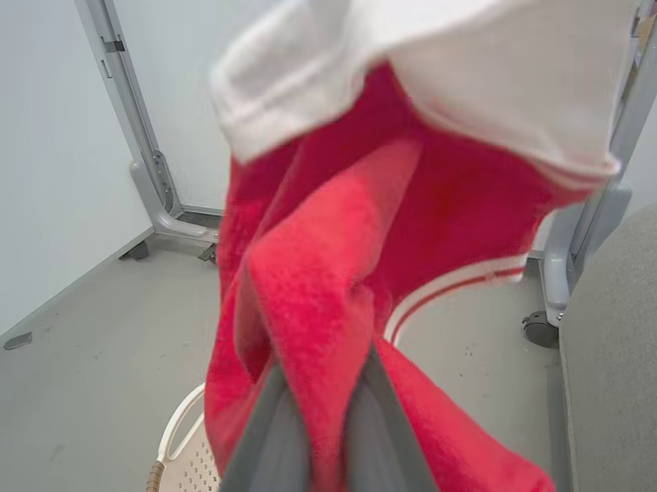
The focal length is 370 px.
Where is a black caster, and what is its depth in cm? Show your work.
Location: (541, 333)
Opposite edges: (529, 316), (552, 347)
Size in pixels = √((552 - 529)² + (347 - 316)²) = 39 px
Physical size ≈ 6.5 cm
Depth = focal length · physical size / size in pixels = 370 · 6.5 / 39 = 61.7 cm
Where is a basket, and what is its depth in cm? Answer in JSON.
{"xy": [184, 478], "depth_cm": 42.6}
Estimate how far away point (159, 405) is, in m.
0.64
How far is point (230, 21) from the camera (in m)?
0.72
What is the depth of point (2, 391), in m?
0.69
